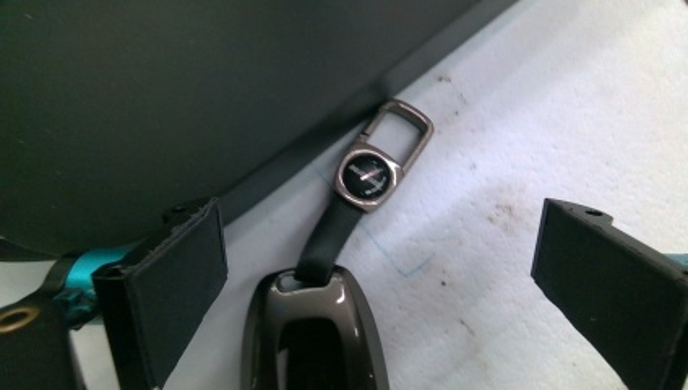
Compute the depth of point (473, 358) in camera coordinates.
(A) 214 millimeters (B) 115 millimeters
B
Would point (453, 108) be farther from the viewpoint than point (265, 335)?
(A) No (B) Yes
B
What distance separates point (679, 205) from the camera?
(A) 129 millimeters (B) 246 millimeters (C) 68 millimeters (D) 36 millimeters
A
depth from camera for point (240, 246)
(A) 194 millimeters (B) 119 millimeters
B
